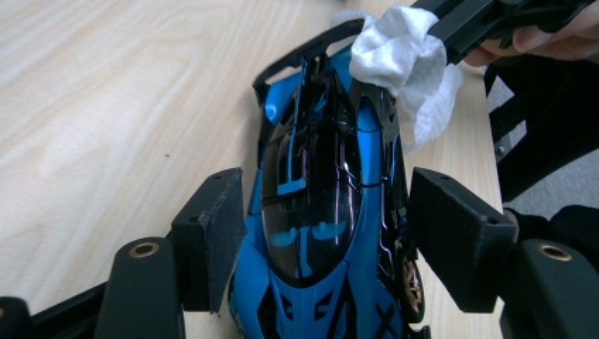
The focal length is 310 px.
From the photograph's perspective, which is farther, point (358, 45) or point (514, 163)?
point (514, 163)

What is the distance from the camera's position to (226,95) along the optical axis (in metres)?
0.18

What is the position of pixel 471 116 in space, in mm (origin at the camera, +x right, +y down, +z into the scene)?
(146, -44, 256)

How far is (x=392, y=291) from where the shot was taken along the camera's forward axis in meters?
0.08

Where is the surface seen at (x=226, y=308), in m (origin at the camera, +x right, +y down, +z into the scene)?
(-0.028, 0.055, 0.121)

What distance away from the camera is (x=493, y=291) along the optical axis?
0.195 feet

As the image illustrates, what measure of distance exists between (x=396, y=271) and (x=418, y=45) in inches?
3.17

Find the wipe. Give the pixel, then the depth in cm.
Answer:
(403, 57), 11.3 cm

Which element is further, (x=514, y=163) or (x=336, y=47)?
(x=514, y=163)

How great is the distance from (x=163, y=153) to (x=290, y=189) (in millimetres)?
80

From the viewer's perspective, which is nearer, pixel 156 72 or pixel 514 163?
pixel 156 72

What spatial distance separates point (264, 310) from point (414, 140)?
0.301 feet

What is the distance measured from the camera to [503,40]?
6.16 inches

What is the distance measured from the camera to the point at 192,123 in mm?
165

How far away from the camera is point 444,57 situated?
4.59 inches

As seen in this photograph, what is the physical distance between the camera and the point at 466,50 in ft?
0.40

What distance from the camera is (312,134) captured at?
0.362ft

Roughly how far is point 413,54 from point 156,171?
12.3 centimetres
